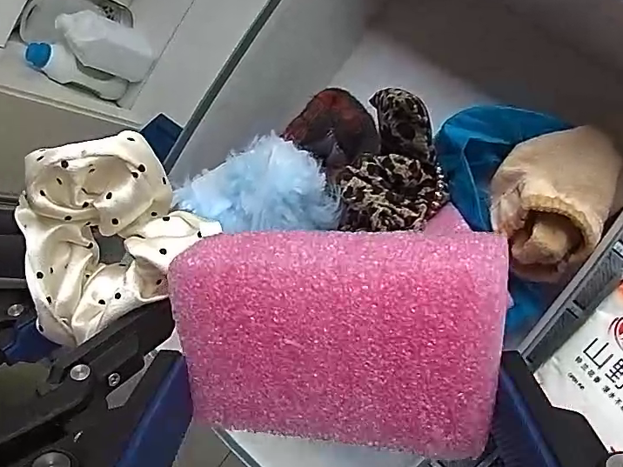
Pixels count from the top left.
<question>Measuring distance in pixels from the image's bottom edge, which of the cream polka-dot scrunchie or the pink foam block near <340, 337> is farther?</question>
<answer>the cream polka-dot scrunchie</answer>
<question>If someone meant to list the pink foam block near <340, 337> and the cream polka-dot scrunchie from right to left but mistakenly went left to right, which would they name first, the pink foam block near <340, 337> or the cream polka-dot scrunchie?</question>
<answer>the cream polka-dot scrunchie</answer>
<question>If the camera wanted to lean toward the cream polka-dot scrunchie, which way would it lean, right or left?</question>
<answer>left</answer>
